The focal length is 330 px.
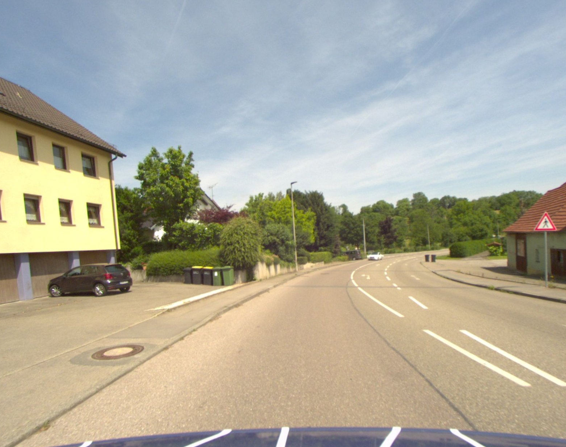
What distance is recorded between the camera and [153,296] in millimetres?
14639

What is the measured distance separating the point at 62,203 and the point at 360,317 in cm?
1602

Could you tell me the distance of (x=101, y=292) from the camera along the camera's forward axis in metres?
14.2

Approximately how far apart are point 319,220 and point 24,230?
35.8m

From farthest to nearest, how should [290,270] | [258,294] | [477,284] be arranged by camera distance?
[290,270], [477,284], [258,294]

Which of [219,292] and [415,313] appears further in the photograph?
[219,292]

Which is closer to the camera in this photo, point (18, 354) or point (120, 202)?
point (18, 354)

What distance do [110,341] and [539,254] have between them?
29603 mm

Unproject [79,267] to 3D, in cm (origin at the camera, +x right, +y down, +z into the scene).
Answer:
(-1082, 240, 1748)

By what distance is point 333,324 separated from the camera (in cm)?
807

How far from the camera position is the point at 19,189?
14.7 metres

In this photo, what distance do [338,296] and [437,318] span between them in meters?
5.47

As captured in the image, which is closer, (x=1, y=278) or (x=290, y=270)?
(x=1, y=278)

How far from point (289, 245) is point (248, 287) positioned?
11.1m

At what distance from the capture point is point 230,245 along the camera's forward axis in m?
18.4

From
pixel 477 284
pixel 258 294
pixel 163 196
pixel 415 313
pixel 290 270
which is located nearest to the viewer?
pixel 415 313

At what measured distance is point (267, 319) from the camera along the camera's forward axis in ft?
29.0

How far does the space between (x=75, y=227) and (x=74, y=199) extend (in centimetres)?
146

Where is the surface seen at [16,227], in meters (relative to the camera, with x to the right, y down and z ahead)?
(-11.43, 0.21, 14.33)

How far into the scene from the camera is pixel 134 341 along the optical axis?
6.51 meters

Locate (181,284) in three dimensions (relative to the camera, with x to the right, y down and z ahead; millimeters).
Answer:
(-5863, 3609, 18867)

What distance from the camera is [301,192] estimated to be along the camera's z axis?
50.5 meters

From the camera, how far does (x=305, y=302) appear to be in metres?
12.0
